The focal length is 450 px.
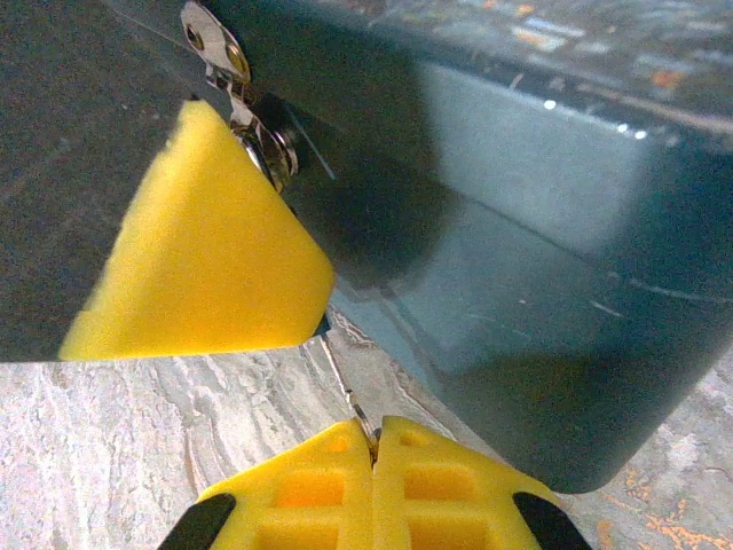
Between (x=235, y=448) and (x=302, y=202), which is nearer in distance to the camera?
(x=302, y=202)

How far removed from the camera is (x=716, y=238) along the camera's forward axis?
0.040 meters

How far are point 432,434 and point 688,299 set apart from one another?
51 millimetres

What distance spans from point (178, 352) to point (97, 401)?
0.158 meters

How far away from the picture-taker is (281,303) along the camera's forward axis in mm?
73

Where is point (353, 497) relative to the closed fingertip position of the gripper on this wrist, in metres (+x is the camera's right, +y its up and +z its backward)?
(-0.003, 0.004, 0.030)

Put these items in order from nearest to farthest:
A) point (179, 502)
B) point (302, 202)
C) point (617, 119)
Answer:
point (617, 119) → point (302, 202) → point (179, 502)

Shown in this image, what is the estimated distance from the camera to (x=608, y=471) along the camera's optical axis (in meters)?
0.080

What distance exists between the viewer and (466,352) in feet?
0.273

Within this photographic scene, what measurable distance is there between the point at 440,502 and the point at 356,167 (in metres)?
0.052

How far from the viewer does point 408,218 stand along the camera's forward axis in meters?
0.071

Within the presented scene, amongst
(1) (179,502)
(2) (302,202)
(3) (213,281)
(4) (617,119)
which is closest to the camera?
(4) (617,119)

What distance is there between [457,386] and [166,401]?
0.128 meters

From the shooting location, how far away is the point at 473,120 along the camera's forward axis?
4.8cm

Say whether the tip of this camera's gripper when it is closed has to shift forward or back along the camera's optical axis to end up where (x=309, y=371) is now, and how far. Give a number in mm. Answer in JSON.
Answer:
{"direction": "forward", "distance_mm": 65}

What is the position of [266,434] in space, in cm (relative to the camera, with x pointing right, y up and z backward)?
(-3.5, -5.5, -15.3)

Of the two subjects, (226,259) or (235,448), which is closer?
(226,259)

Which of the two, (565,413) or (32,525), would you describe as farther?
(32,525)

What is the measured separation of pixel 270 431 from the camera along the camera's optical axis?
0.502 ft

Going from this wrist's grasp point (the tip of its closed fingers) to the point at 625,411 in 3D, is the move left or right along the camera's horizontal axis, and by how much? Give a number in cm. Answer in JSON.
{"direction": "right", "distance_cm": 3.6}

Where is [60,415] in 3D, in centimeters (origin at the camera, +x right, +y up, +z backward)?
(-13.1, -6.0, -18.9)

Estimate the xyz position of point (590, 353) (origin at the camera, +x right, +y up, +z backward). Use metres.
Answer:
(0.029, -0.010, -0.058)

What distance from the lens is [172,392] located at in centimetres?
17.5

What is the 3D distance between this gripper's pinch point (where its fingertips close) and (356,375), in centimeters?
5.9

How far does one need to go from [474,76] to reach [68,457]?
0.207 metres

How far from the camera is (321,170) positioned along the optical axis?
8.4cm
